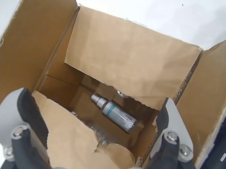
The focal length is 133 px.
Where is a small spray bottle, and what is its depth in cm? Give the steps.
Pixel: (116, 114)
Edges: (92, 95), (132, 127)
Size in pixels = √((132 - 92)² + (127 - 95)²) = 51 px
Physical size ≈ 13.6 cm
Depth = focal length × physical size / size in pixels = 133 × 13.6 / 51 = 35.5 cm
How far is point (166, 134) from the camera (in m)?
0.081
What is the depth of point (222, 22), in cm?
32.2
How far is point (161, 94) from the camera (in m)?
0.215
